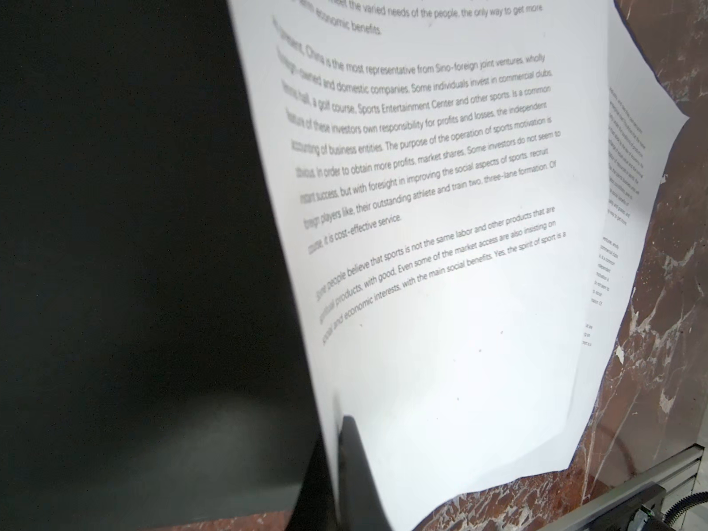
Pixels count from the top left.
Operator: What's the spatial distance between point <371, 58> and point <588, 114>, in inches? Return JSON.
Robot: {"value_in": 6.0}
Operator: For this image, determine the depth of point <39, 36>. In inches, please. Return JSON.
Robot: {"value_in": 2.8}
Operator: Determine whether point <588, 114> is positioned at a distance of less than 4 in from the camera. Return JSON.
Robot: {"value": false}
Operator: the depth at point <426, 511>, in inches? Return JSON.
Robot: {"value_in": 7.0}
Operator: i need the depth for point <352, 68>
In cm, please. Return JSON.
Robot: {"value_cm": 10.1}
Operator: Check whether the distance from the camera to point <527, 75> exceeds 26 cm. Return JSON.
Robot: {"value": false}
